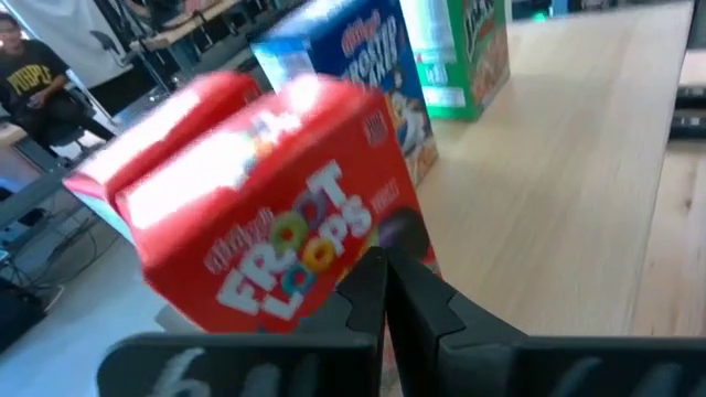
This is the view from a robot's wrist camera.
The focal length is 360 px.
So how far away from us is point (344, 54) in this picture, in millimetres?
~165mm.
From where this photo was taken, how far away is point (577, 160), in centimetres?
~20.8cm.
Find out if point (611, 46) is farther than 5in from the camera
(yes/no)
Yes.
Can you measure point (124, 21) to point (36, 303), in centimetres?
~180.7cm.
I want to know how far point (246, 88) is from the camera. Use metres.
~0.143m.
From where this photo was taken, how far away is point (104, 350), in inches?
~66.6in.
